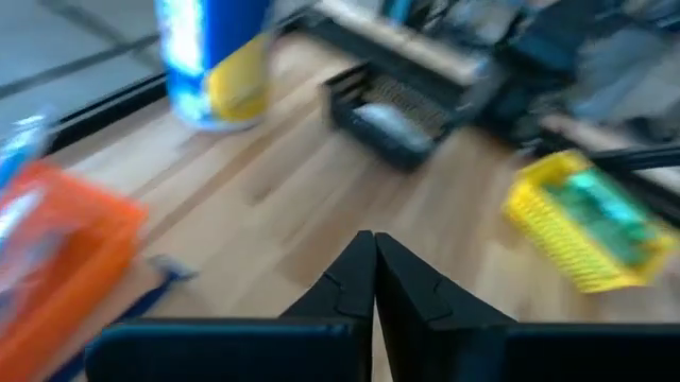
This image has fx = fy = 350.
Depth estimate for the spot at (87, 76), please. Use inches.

74.0 inches

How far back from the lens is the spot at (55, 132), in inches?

12.8 inches

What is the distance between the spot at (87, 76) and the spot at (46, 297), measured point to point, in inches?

84.6 inches

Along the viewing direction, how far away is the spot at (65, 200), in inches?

10.4 inches

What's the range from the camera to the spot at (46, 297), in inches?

9.6 inches

